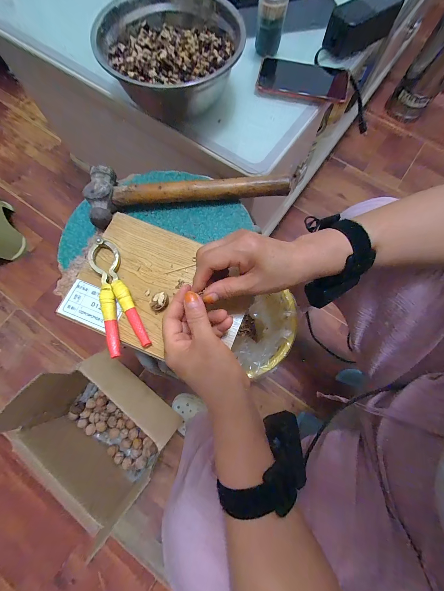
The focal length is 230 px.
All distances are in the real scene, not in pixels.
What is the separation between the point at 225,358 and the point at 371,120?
124.8cm

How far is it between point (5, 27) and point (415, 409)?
0.977 meters

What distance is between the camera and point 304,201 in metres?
0.875

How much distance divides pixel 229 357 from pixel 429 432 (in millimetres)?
274

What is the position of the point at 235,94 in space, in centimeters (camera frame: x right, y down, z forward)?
(2.5, -35.6, 42.7)

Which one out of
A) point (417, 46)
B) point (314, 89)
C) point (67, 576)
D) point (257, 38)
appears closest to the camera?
point (257, 38)

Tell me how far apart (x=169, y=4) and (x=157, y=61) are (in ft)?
0.421

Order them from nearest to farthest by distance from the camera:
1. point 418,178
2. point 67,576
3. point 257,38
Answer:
point 257,38 → point 67,576 → point 418,178

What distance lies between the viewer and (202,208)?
366mm

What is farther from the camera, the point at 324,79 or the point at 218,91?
the point at 324,79

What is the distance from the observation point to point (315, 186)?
891mm

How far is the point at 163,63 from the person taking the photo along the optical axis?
35.1 centimetres

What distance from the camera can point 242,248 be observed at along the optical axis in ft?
0.722

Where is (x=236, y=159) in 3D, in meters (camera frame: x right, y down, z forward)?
(0.026, -0.220, 0.384)

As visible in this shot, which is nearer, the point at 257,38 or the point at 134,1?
the point at 134,1

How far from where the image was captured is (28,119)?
1.043m

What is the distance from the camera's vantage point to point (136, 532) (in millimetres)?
613

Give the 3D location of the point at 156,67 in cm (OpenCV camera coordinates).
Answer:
(-9.6, -33.5, 35.6)

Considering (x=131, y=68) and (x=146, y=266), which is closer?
(x=146, y=266)

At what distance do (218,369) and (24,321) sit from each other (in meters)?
0.879

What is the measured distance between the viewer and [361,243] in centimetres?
24.3

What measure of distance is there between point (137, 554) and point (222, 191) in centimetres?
95.3

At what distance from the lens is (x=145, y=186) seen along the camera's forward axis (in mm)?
343
